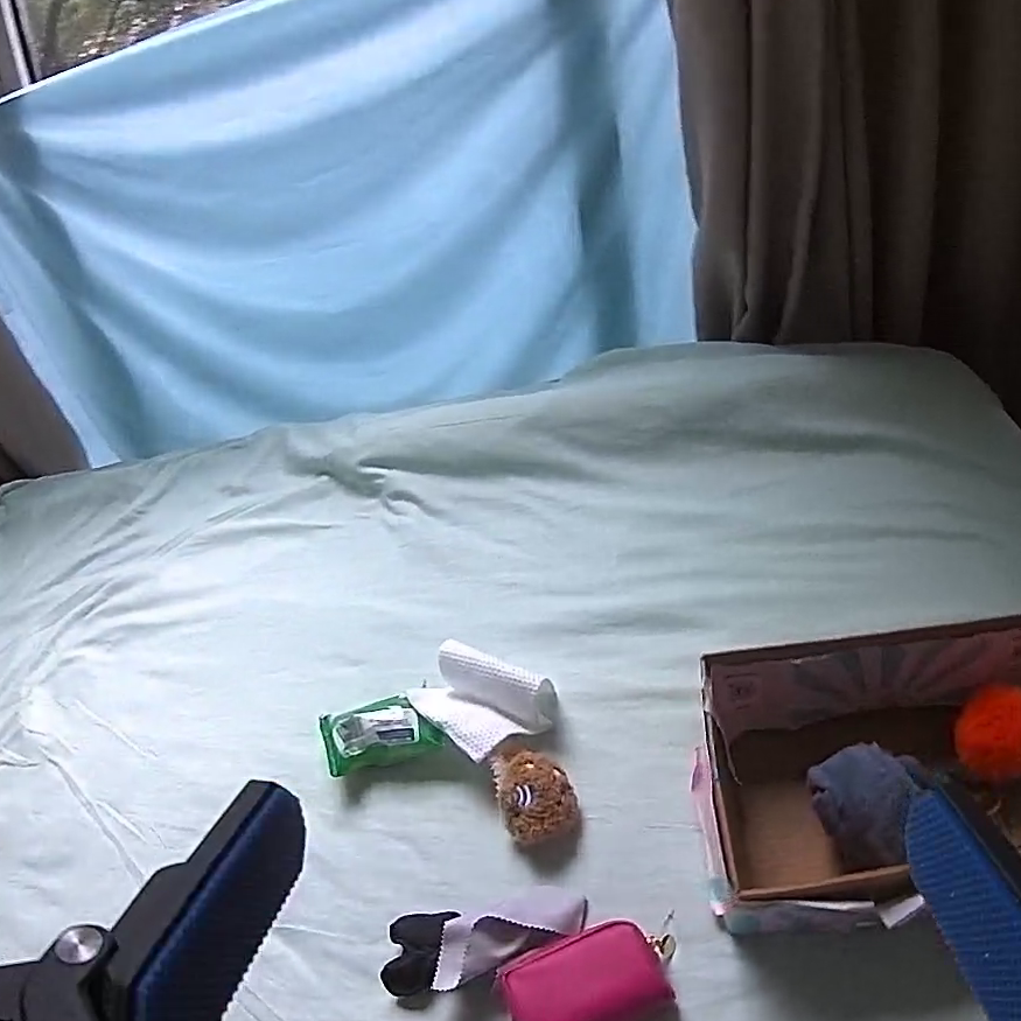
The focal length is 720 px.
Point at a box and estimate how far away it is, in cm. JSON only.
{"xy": [776, 707], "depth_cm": 50.3}
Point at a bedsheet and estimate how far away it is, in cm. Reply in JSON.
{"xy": [103, 650], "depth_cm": 67.9}
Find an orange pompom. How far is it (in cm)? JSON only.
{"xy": [1004, 724], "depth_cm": 43.4}
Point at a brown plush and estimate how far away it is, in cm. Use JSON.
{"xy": [537, 797], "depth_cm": 48.8}
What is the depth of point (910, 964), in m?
0.40
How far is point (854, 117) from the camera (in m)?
0.66
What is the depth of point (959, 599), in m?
0.59
